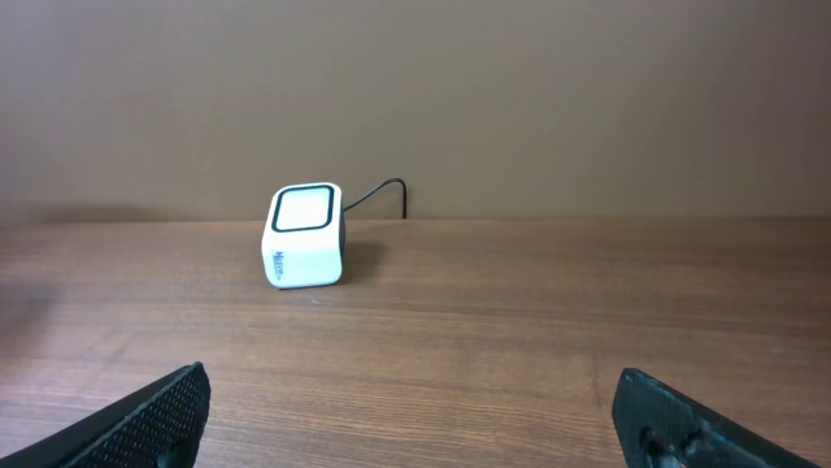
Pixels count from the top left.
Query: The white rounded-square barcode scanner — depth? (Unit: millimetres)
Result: 481
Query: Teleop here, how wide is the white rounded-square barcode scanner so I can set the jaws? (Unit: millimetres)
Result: 92
